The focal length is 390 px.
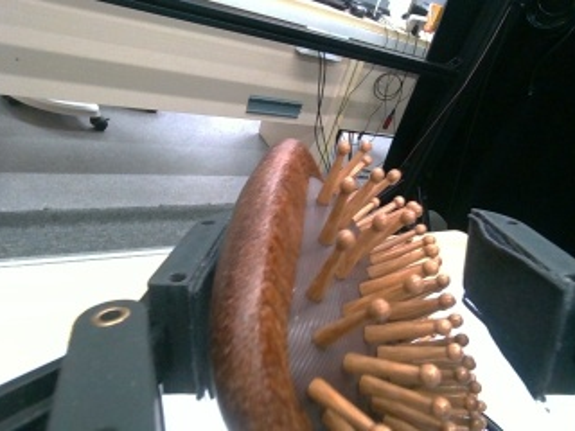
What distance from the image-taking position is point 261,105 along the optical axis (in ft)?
4.58

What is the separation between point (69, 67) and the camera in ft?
3.62

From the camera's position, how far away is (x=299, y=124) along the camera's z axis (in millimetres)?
1515

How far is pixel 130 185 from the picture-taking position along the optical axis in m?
1.43

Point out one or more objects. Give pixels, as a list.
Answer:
- brown wooden hairbrush [291, 304]

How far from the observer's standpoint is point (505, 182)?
4.303ft

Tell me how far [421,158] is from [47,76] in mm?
1161

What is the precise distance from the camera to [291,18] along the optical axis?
1.20m

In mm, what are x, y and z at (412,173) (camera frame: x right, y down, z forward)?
(450, -152, 1373)

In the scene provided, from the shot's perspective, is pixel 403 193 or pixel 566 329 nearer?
pixel 566 329

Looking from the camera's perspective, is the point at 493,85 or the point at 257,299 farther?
the point at 493,85

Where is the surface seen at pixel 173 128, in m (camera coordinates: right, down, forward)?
(-0.529, -0.407, 1.861)

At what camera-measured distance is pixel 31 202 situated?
48.81 inches

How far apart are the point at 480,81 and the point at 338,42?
533mm

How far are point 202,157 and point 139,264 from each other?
4.696ft

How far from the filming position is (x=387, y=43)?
1.39 m

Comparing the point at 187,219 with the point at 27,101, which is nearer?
the point at 187,219

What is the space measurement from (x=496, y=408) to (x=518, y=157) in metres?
1.20
